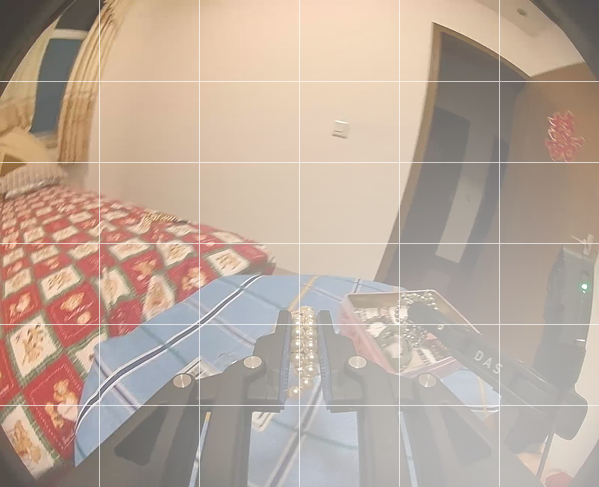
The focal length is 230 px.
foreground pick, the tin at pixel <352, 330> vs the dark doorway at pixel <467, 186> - The tin
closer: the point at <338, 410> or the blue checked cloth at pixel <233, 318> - The point at <338, 410>
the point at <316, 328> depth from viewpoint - 12 centimeters
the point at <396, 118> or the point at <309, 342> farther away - The point at <396, 118>
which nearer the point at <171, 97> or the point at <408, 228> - The point at <171, 97>
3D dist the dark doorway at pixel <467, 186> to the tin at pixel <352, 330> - 315 centimeters
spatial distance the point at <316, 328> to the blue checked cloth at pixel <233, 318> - 19 centimeters
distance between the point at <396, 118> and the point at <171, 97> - 160 centimeters
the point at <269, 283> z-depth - 37 centimeters
